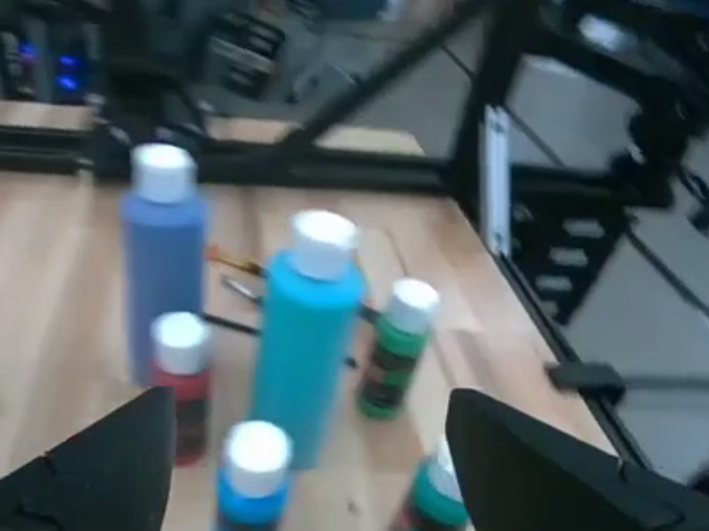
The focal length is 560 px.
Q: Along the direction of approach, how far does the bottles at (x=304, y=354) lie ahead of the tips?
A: 0.160m
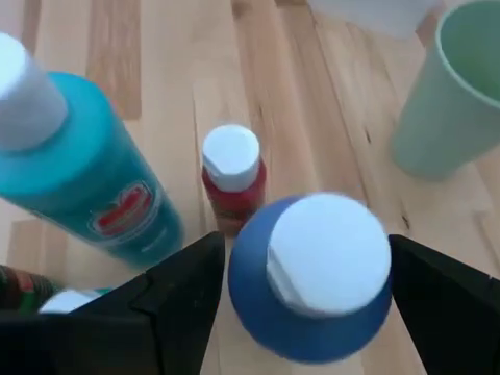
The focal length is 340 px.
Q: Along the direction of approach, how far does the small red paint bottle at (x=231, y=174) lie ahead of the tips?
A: 0.049m
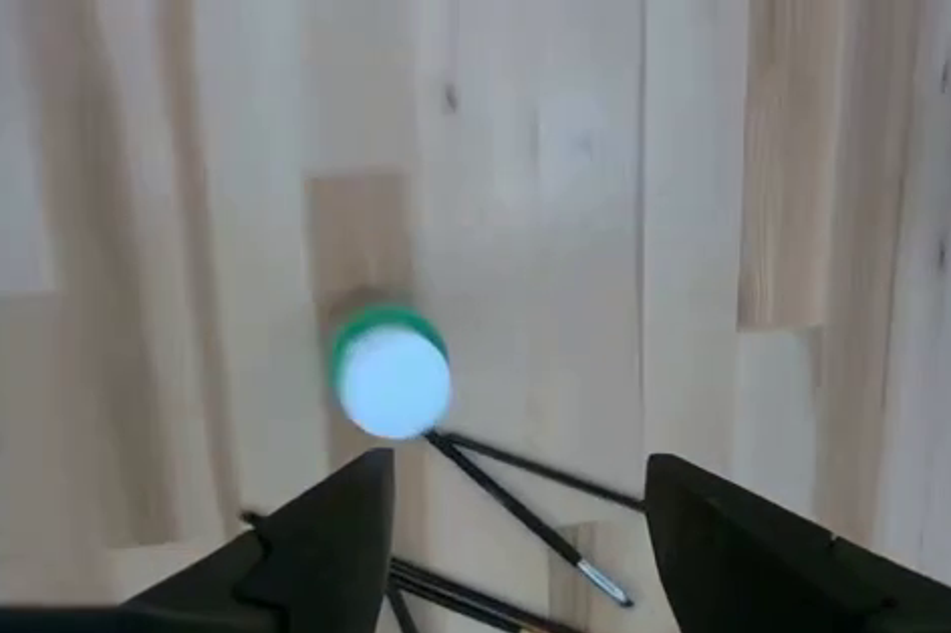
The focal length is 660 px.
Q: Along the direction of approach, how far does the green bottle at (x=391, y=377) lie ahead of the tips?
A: 0.052m
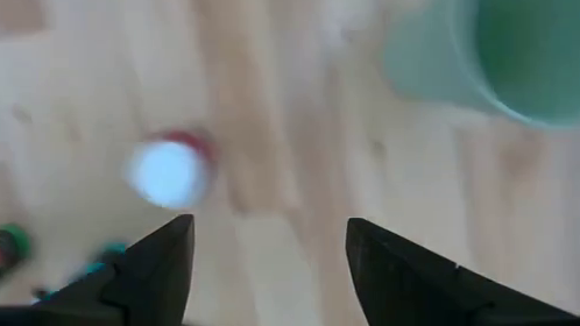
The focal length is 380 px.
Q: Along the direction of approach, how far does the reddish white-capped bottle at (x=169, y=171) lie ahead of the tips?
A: 0.045m
